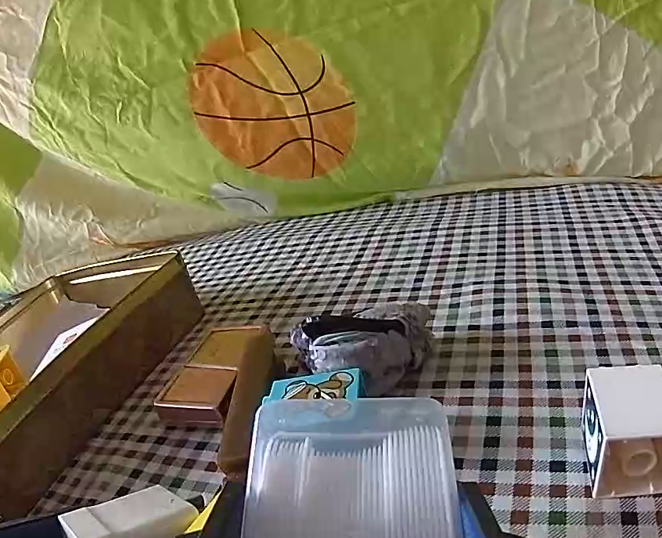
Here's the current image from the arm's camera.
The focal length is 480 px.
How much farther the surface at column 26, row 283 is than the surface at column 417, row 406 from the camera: 0.468 meters.
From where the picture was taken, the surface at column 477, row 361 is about 0.225 meters away.
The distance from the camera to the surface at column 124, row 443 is 0.234 meters.
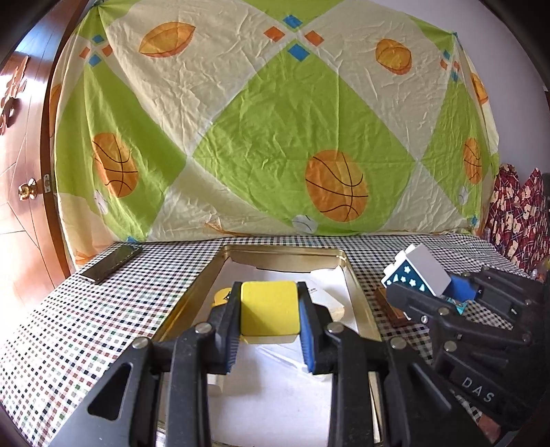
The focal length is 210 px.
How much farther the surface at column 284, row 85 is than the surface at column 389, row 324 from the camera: 0.128 meters.
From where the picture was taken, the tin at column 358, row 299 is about 0.220 meters away.
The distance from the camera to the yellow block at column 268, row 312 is 0.096 meters.
